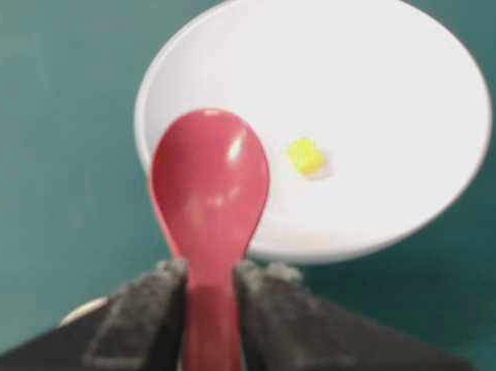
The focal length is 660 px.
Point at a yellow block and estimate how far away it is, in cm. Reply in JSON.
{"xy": [305, 156], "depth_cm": 33.1}
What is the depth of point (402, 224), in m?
0.280
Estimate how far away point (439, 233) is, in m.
0.336
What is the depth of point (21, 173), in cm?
38.1
